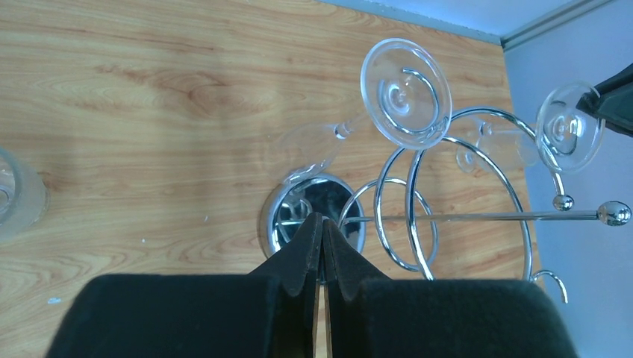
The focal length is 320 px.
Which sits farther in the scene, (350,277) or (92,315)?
(350,277)

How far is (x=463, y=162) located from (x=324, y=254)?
0.566m

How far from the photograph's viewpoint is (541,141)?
0.784ft

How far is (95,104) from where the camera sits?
31.4cm

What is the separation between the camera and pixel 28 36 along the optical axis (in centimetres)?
29.4

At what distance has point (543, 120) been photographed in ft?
0.781

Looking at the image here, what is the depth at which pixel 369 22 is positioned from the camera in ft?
1.704

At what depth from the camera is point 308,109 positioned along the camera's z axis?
1.442 ft

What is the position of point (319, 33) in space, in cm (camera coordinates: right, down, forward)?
(-0.4, -21.6, 46.4)

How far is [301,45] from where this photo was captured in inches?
17.54

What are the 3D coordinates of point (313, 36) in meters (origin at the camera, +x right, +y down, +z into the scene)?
(-0.013, -0.209, 0.459)

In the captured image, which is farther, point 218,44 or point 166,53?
point 218,44

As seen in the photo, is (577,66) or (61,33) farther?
(577,66)

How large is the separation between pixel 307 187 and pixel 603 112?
0.289 m

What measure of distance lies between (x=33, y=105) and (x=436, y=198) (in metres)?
0.534

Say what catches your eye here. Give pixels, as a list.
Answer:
- rack [456,216]

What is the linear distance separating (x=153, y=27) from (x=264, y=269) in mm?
370

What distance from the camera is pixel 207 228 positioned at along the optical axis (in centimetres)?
35.3
